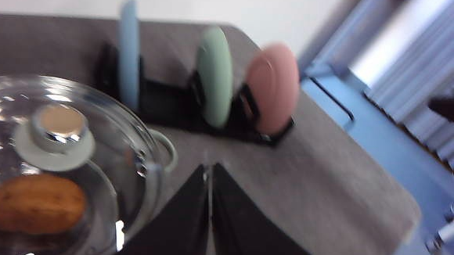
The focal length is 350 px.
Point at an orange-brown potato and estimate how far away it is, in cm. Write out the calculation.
Position in the image: (42, 202)
Edges: (37, 174), (37, 234)
Apparent span = 234 - 174 = 60 px
Physical span ≈ 6.0 cm
Distance from the camera = focal length · physical span / apparent span = 350 · 6.0 / 60 = 35.0 cm
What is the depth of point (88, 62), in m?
0.720
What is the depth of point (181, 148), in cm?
65.8
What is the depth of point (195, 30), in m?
1.079
